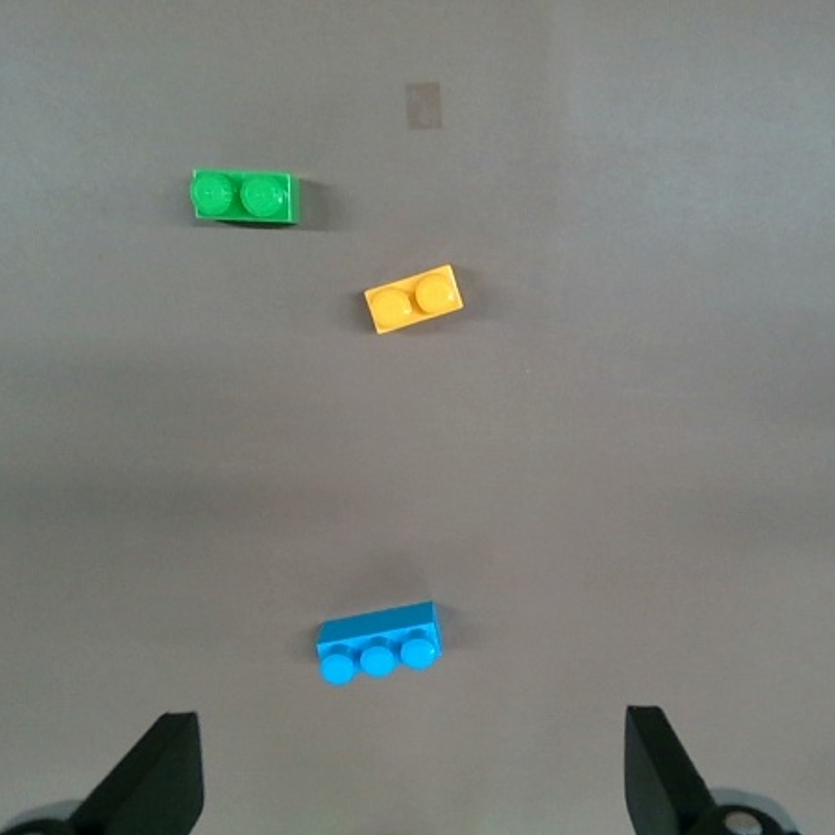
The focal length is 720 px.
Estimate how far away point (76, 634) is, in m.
0.587
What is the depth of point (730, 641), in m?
0.625
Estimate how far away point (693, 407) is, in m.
0.563
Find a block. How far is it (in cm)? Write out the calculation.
Position in the image: (372, 641)
Edge pixels: (317, 656), (439, 632)
Size in pixels = √((439 - 317)² + (656 - 632)²) = 124 px
Physical size ≈ 9.6 cm
Distance from the camera = focal length × physical size / size in pixels = 720 × 9.6 / 124 = 55.7 cm
